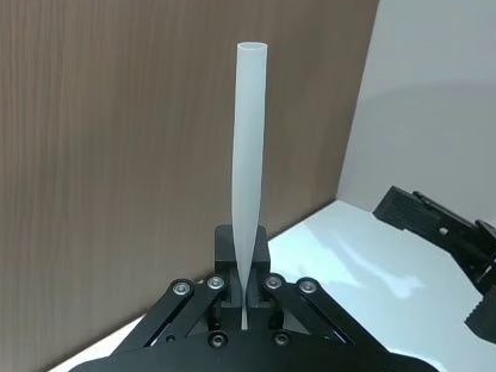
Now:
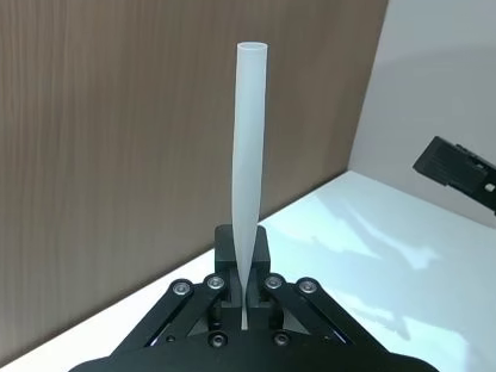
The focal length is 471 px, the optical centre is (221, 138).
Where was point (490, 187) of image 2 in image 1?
[443, 231]
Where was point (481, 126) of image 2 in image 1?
[461, 157]
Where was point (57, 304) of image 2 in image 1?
[52, 337]
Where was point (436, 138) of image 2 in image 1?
[393, 188]
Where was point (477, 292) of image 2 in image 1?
[460, 320]
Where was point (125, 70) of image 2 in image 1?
[117, 116]
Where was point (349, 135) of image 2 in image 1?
[337, 165]
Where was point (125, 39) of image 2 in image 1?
[117, 88]
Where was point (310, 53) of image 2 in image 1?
[295, 90]
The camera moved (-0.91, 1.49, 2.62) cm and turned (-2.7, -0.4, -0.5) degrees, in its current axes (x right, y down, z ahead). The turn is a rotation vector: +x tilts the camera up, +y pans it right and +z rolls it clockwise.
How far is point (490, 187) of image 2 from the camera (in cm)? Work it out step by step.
Match in image 1: (443, 231)
Lens distortion: small
Corrected for the turn = (443, 231) rotated by (2.7, 0.4, 0.5) degrees = (444, 210)
Parallax in x = 444 - 490 = -46 px
Pixels from centre = 444 - 221 = 223 px
Depth = (focal length * move right - pixels from centre * move ahead) / parallax = (471 * (-0.91) - 223 * 2.62) / (-46) = (-428.61 - 584.26) / (-46) = -1012.87 / (-46) = 22.0 cm
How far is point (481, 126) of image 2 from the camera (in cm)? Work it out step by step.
Match in image 1: (461, 157)
Lens distortion: small
Corrected for the turn = (461, 157) rotated by (2.7, 0.4, 0.5) degrees = (465, 137)
Parallax in x = 465 - 481 = -16 px
Pixels from centre = 465 - 221 = 244 px
Depth = (focal length * move right - pixels from centre * move ahead) / parallax = (471 * (-0.91) - 244 * 2.62) / (-16) = (-428.61 - 639.28) / (-16) = -1067.89 / (-16) = 66.7 cm
